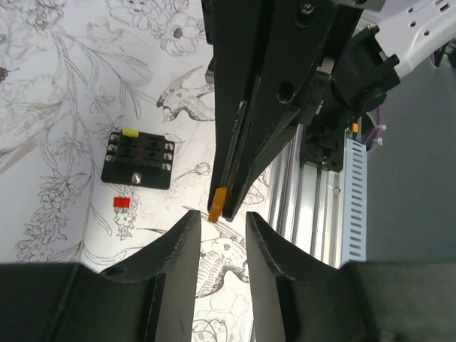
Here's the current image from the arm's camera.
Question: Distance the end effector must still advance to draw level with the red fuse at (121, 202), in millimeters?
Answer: roughly 129 millimeters

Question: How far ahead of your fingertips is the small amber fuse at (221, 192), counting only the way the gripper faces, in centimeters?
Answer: roughly 1.4 centimeters

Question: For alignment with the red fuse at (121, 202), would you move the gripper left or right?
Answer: left

